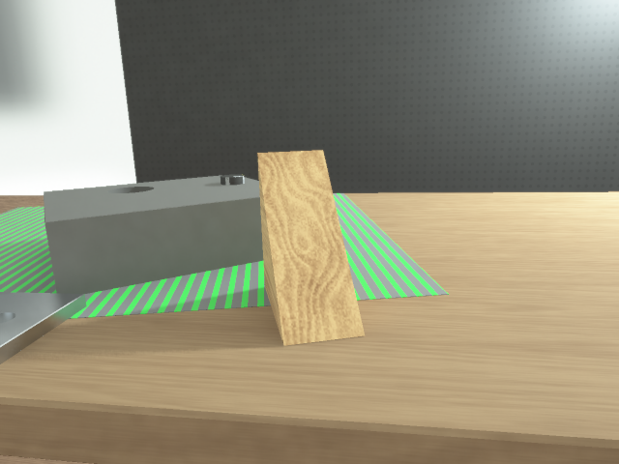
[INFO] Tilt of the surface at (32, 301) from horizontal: 0 deg
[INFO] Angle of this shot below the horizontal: 14 deg
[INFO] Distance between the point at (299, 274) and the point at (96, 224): 14.8 centimetres
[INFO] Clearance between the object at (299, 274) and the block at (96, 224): 5.5 centimetres
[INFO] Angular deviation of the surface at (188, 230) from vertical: 0 deg
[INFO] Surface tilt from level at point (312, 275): 46 deg
